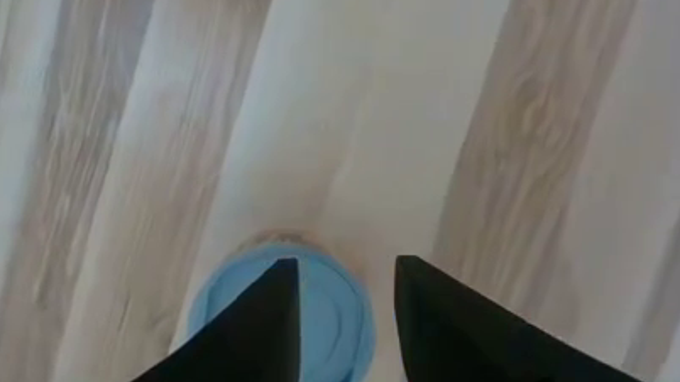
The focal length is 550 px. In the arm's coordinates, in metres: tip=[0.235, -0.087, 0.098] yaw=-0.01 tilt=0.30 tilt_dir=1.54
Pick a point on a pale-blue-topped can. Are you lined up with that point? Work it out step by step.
Pale-blue-topped can: pixel (322, 330)
Going straight down, the gripper lands at: (321, 220)
Error right in the picture ≈ -0.001 m
Error up in the picture ≈ -0.037 m
Picture right, in the arm's axes = (cos(yaw), sin(yaw)) = (cos(-0.01), sin(-0.01)) = (1.000, -0.010)
Picture up, in the arm's axes = (-sin(yaw), cos(yaw)) = (0.010, 1.000)
Move = error right * picture right + error up * picture up = -0.001 * (1.000, -0.010) + (-0.037) * (0.010, 1.000) = (-0.001, -0.037) m
New position = tip + move = (0.235, -0.087) + (-0.001, -0.037) = (0.234, -0.124) m
Distance to move = sqrt((-0.001)^2 + (-0.037)^2) = 0.037 m
Lined up (within 0.02 m)? 0.037 >= 0.02, so no
